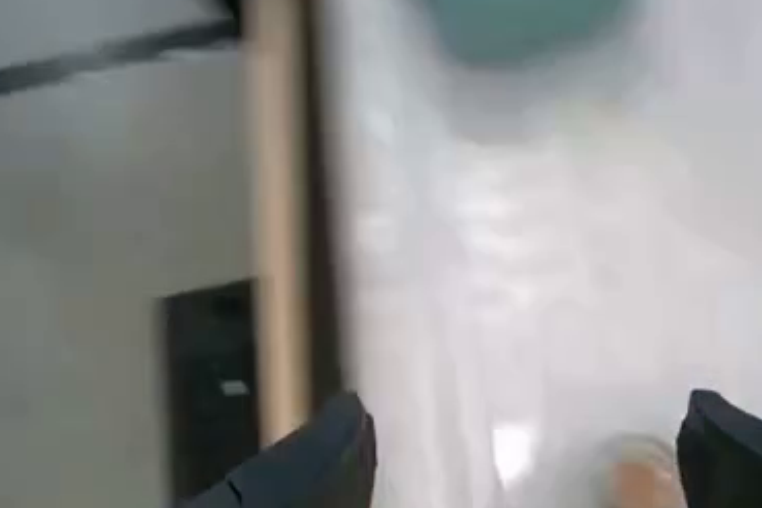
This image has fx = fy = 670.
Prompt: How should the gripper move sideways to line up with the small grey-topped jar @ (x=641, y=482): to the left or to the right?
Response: Right

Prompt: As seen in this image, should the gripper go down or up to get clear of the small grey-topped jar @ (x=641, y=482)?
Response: Up

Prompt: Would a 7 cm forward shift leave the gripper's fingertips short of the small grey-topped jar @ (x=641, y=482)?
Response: Yep

